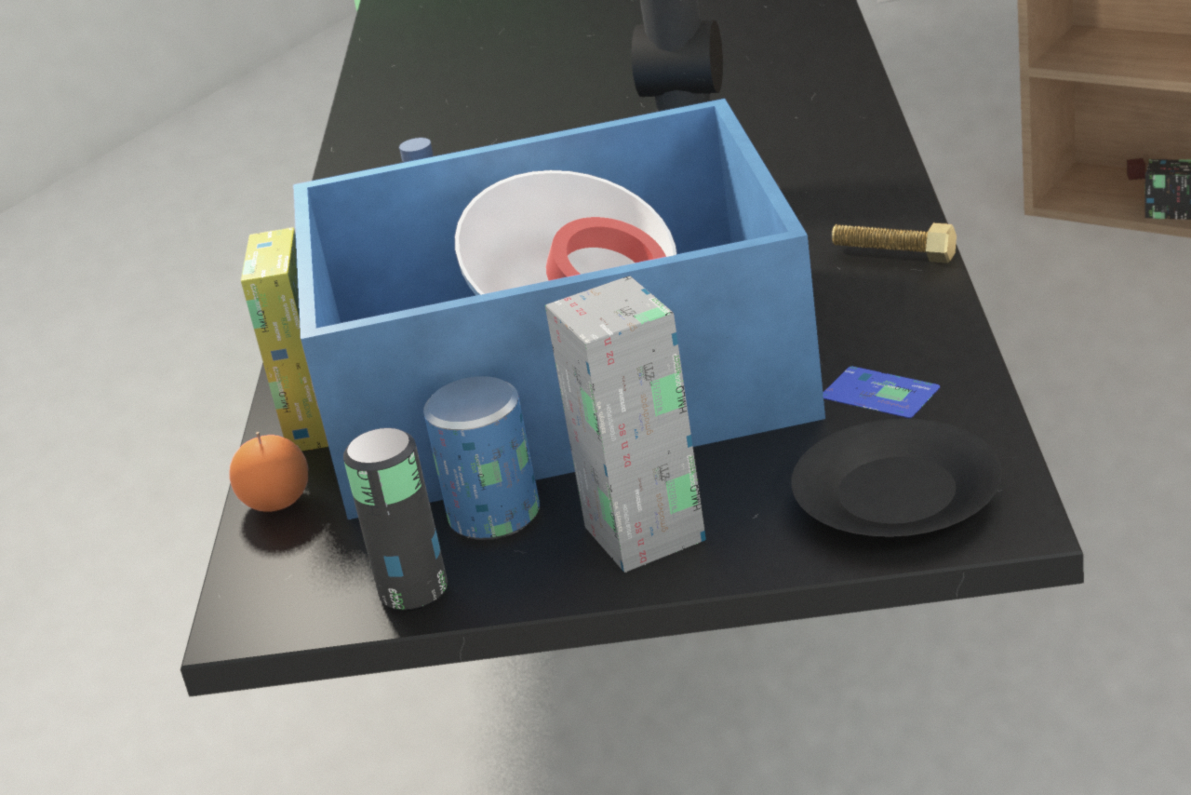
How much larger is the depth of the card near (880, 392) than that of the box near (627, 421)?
It's 0.22 m farther away.
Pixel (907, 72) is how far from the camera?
That's 3.91 m.
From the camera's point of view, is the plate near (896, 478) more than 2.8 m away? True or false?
false
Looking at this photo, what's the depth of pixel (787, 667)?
Looks like 2.35 m.
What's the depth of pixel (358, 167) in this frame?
Estimated at 2.15 m.
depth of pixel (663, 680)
I'd say 2.36 m.
